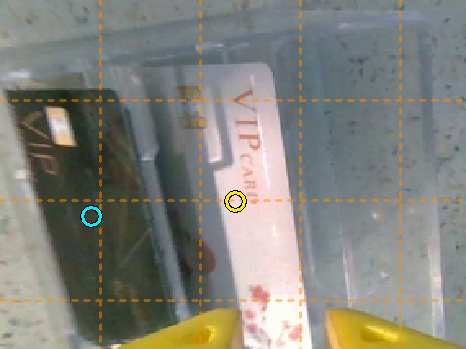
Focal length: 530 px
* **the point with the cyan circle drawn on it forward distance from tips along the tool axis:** 0.06 m
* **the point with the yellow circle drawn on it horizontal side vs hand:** left
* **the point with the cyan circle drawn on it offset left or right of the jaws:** left: 0.05 m
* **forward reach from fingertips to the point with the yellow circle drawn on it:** 0.05 m
